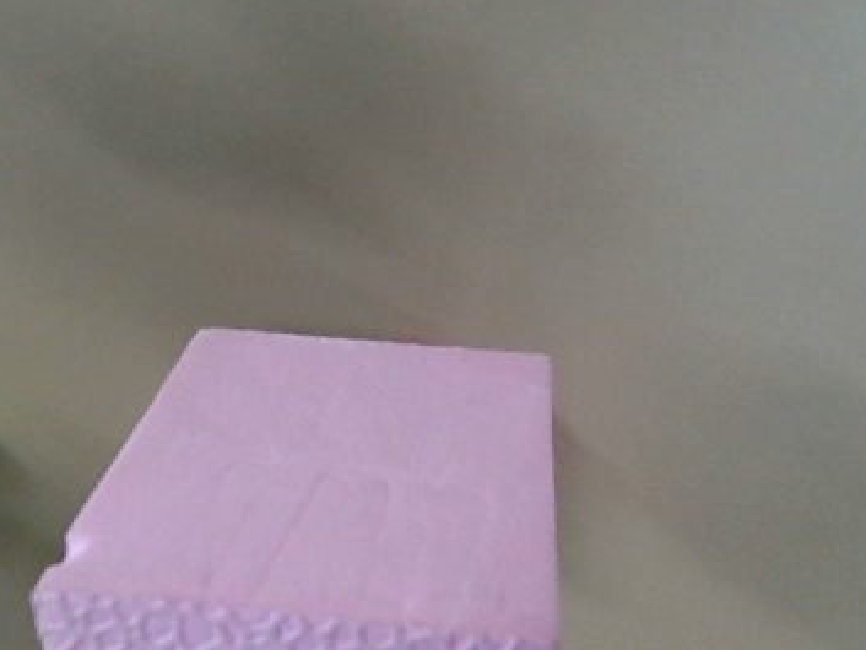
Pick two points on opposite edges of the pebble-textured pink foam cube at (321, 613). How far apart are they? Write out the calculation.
Actual size ≈ 6.3 cm
Opposite edges: (35, 613), (558, 613)
Size in pixels = 558 − 35 = 523 px
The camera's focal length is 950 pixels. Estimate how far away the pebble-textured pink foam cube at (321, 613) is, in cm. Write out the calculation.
Distance from the camera = focal length × actual size / size in pixels = 950 × 6.3 / 523 = 11.4 cm
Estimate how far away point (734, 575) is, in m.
0.342
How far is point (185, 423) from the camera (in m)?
0.146
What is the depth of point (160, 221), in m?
0.361
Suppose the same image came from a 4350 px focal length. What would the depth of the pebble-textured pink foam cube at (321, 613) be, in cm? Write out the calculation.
Distance from the camera = focal length × actual size / size in pixels = 4350 × 6.3 / 523 = 52.4 cm
